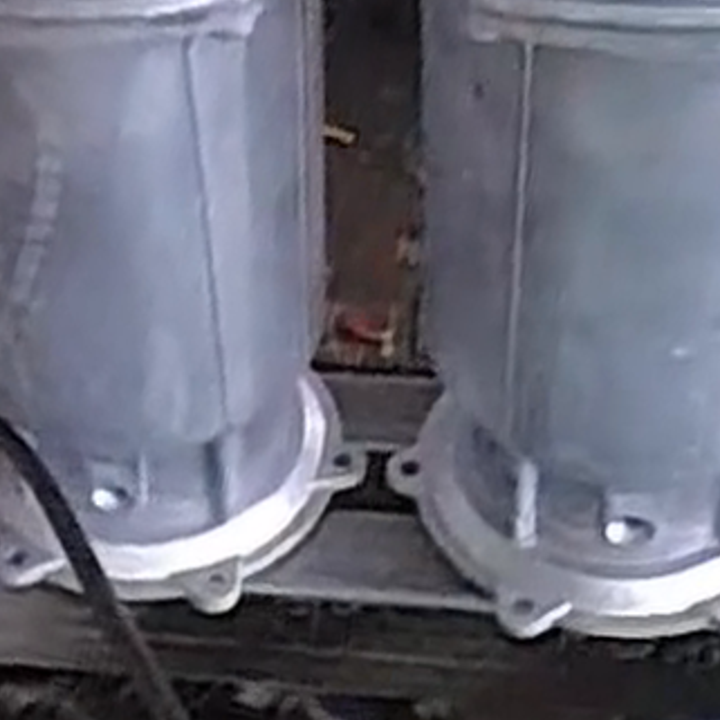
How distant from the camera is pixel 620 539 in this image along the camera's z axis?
0.546 meters

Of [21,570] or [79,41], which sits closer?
[79,41]

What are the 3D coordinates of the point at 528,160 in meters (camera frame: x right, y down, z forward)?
(0.042, -0.050, 0.437)

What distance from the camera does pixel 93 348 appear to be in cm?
48.1

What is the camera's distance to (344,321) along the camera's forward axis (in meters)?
0.662

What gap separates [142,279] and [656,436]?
0.151 meters

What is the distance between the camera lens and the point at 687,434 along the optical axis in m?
0.498

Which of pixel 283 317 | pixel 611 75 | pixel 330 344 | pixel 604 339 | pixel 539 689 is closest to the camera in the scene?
pixel 611 75

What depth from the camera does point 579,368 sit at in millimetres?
481

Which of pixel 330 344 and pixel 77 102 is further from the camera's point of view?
pixel 330 344

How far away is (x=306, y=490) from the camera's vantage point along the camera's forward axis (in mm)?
588

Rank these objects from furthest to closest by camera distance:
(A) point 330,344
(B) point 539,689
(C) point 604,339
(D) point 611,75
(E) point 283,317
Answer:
(A) point 330,344 → (B) point 539,689 → (E) point 283,317 → (C) point 604,339 → (D) point 611,75

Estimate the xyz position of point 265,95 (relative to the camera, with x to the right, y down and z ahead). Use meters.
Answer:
(-0.024, -0.069, 0.446)

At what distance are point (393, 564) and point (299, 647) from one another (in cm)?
4.4

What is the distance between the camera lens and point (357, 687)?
60.6 cm

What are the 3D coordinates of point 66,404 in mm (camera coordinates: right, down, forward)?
(-85, 13, 501)

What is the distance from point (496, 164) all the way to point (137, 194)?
0.093 meters

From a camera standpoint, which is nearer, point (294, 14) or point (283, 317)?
point (294, 14)

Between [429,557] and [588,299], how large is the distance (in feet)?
0.505

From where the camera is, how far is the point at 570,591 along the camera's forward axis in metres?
0.558

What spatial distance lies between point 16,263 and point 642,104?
0.174 meters

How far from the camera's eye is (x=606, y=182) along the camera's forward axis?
0.426 metres

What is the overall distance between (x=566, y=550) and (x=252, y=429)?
0.343 feet
